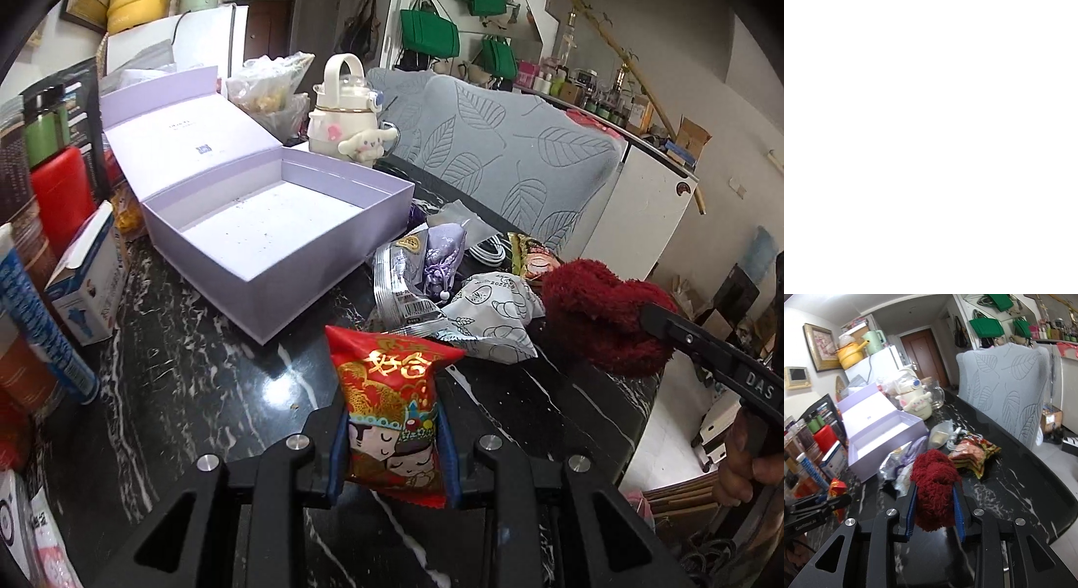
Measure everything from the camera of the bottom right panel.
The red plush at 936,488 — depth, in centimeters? That's 11.1 centimeters.
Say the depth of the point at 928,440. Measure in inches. It's 11.7 inches away.
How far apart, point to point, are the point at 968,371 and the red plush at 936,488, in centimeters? It's about 61.5 centimeters.
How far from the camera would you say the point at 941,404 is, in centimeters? Somewhere near 55.1 centimeters.
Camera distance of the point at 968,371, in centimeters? Approximately 57.6 centimeters.
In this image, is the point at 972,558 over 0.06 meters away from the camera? yes
